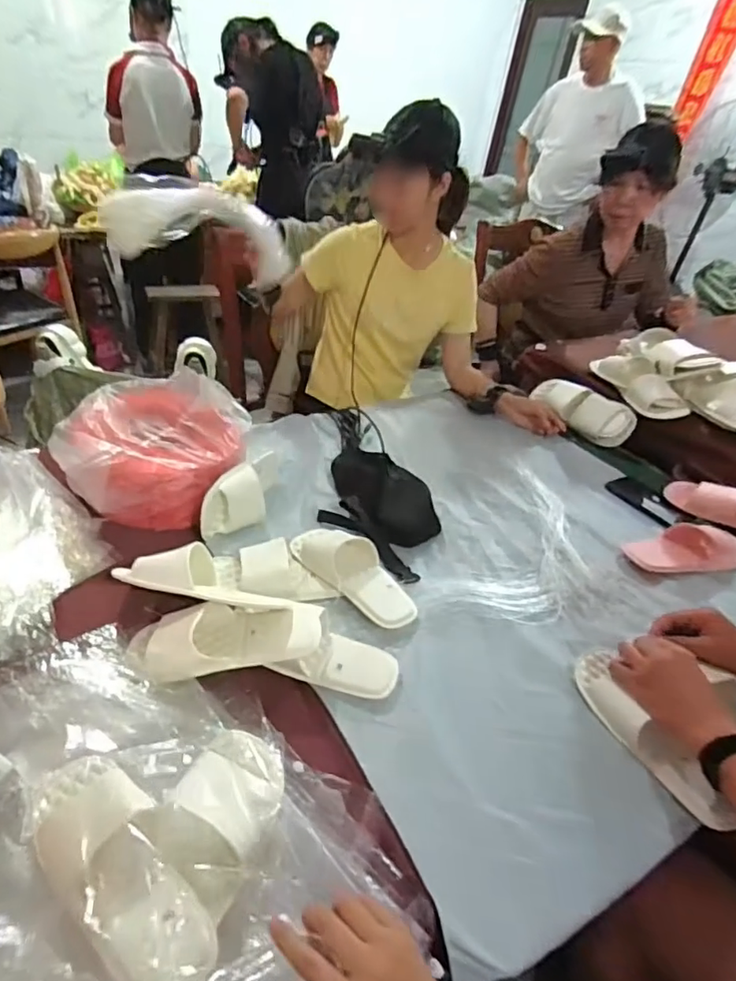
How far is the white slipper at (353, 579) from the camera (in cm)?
82.1
